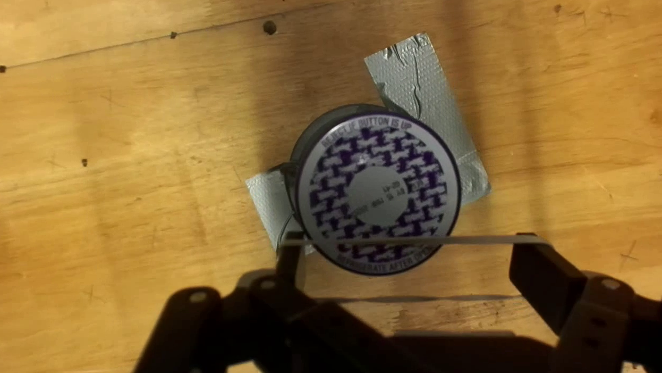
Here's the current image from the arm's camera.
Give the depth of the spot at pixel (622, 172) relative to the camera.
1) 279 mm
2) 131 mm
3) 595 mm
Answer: 1)
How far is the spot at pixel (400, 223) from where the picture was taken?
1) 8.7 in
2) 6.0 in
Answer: 2)
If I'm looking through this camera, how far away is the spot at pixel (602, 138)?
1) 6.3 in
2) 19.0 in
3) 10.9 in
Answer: 3)
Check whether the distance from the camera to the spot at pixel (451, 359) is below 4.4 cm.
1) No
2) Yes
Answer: 1)
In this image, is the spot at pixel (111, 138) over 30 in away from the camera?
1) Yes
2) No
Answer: 2)
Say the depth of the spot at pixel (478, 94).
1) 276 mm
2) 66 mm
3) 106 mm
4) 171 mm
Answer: 1)
